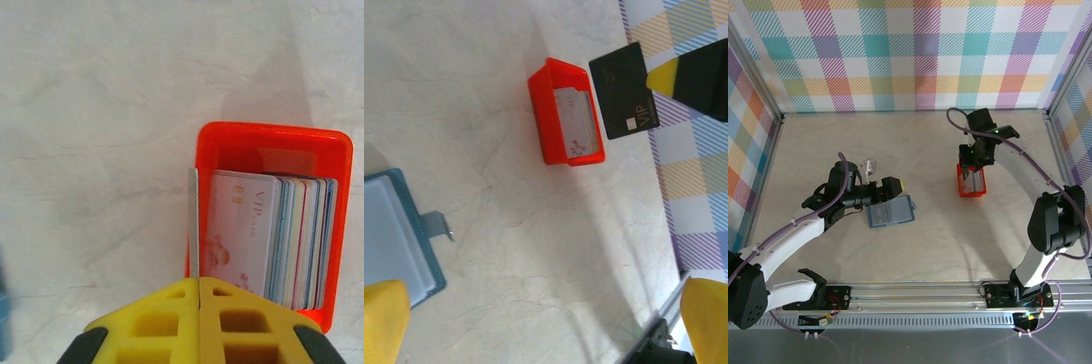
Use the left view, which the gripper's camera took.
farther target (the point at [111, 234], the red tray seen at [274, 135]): The point at [111, 234]
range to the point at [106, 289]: 25.0 cm
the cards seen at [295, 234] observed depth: 18.4 cm
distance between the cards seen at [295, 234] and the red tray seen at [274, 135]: 6.4 cm
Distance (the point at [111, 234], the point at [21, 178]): 9.2 cm
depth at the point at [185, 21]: 22.7 cm
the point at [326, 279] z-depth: 18.4 cm
